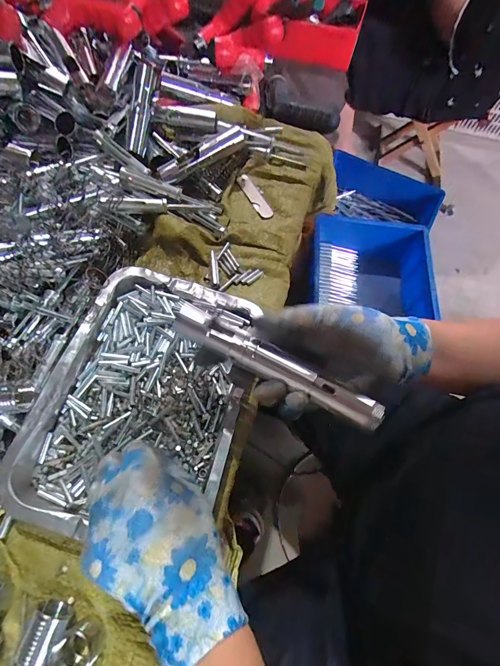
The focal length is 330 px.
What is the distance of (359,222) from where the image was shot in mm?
883

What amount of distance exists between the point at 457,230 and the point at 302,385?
1345 mm

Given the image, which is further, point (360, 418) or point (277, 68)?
point (277, 68)

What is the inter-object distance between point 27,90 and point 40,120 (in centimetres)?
4.9

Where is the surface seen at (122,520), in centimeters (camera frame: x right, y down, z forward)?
(-8.4, 12.4, 21.7)

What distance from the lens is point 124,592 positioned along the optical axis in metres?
0.21

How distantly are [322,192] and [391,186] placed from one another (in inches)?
31.30

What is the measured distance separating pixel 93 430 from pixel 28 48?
506 mm

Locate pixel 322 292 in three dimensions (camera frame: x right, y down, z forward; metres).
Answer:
(0.200, -0.112, 0.912)

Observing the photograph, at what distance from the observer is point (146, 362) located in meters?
0.34

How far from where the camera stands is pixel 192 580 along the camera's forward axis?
0.670 ft

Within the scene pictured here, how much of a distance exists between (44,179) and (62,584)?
0.40 metres

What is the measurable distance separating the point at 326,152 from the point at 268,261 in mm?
231

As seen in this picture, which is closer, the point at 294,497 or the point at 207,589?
the point at 207,589

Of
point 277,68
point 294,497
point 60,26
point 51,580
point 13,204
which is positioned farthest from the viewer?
point 294,497

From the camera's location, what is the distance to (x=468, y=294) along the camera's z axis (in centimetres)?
119.4

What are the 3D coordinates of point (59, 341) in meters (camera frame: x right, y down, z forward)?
(-0.192, 0.009, 0.333)

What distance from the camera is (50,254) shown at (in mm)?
359

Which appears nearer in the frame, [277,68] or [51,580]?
[51,580]

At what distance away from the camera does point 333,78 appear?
595mm

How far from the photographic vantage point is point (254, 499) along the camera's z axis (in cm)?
82.5

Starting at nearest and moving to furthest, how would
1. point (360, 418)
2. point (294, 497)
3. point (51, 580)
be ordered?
point (360, 418)
point (51, 580)
point (294, 497)

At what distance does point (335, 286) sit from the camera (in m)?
0.93
